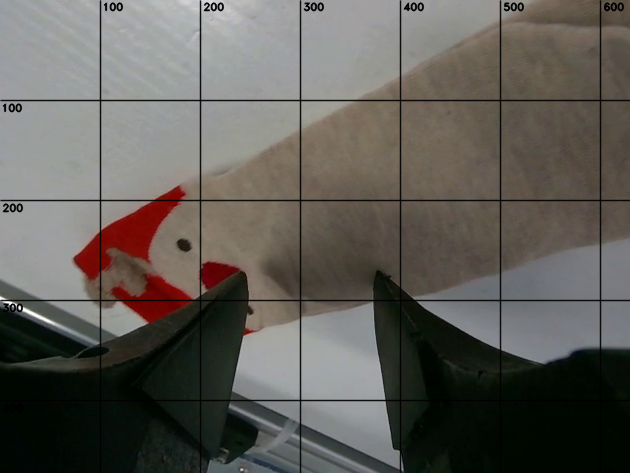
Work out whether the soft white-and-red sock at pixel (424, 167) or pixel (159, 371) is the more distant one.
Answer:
the soft white-and-red sock at pixel (424, 167)
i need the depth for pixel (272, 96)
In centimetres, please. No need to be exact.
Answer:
13 centimetres
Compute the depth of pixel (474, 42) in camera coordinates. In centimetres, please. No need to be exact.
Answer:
10 centimetres
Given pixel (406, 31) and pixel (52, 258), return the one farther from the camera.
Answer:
pixel (52, 258)
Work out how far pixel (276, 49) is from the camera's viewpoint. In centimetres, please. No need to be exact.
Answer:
12 centimetres
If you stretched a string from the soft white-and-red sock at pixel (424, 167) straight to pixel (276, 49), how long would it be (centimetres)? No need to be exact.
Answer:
6 centimetres
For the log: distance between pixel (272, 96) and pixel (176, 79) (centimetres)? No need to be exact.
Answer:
3 centimetres
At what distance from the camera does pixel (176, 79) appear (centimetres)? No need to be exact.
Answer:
13 centimetres
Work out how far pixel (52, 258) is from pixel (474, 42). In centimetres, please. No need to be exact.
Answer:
22 centimetres
